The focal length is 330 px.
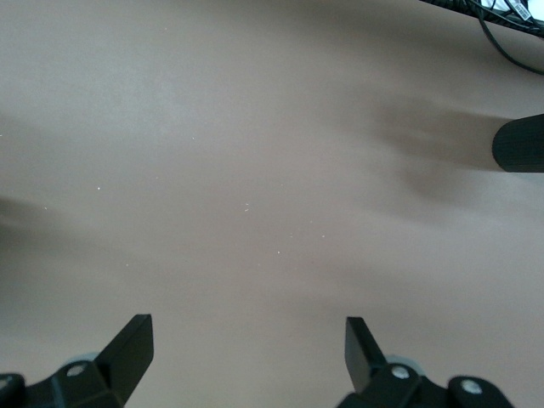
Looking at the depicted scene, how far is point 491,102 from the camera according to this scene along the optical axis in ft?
1.931

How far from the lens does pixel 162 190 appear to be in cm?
59.4

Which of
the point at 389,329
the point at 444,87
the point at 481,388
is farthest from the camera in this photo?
the point at 389,329

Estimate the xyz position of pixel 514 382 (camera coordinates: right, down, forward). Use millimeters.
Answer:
(478, 352, 649)

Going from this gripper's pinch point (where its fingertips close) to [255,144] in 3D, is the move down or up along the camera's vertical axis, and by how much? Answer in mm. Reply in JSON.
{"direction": "up", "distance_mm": 169}

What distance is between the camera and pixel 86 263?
1.984 ft

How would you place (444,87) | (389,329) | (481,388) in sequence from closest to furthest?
(481,388), (444,87), (389,329)

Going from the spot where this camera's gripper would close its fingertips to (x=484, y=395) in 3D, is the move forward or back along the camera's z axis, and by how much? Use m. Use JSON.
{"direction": "back", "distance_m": 0.072}

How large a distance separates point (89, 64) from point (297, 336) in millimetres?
620

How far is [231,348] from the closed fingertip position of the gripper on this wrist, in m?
0.517

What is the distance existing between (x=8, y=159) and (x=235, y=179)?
40.7 cm

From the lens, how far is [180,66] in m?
0.571

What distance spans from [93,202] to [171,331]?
11.00 inches

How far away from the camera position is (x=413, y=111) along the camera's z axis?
0.588m

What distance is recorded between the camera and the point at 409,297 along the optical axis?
2.053 feet

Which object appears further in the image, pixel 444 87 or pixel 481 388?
pixel 444 87

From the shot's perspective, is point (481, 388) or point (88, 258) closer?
point (481, 388)

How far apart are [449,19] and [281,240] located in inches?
19.27

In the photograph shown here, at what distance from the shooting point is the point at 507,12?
56.2 centimetres

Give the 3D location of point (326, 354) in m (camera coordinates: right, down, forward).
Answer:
(0.102, 0.290, 0.635)

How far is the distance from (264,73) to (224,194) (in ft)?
0.736

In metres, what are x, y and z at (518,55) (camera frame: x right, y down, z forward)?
(0.434, -0.267, 0.581)

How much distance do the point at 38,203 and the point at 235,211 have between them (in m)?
0.358

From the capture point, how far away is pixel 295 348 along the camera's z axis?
0.632 meters

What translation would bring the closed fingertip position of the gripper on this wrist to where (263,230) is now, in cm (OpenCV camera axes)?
(-0.8, -1.3, 44.2)

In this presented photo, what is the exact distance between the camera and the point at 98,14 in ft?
1.834

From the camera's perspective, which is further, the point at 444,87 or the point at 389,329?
the point at 389,329
